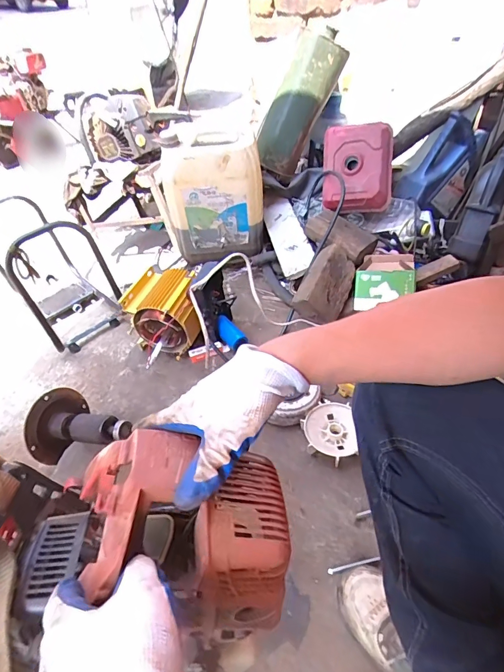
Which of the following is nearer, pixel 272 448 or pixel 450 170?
pixel 272 448

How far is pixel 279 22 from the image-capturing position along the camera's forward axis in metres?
1.47

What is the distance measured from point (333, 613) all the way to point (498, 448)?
1.415 ft

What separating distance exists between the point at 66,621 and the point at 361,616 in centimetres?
48.0

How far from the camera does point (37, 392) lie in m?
1.19

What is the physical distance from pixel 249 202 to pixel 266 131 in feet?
0.97

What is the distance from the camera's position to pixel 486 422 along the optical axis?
34.8 cm

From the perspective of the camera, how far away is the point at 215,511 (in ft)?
1.01

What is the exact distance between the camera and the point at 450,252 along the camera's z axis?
1.05 m

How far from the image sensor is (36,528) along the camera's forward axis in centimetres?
39.1

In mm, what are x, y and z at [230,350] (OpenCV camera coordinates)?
(-56, 38, 1023)

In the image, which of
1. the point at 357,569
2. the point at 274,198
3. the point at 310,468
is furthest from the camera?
the point at 274,198

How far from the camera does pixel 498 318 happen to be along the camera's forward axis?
1.035ft

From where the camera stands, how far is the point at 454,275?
1.04 metres

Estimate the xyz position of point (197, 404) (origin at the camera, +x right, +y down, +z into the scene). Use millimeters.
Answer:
(-45, 56, 328)

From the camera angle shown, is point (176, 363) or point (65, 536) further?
point (176, 363)

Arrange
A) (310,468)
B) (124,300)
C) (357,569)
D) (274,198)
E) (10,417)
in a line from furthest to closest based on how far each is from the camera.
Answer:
(274,198) → (10,417) → (124,300) → (310,468) → (357,569)

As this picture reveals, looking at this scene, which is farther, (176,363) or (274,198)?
(274,198)

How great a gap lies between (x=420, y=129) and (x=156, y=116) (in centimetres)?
93.5

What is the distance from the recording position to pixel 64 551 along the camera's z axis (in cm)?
36.9

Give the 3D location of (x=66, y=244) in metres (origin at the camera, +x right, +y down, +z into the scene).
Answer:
(-0.786, -0.388, 1.691)

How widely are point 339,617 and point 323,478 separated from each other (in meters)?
0.22

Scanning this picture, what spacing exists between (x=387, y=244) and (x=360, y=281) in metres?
0.28
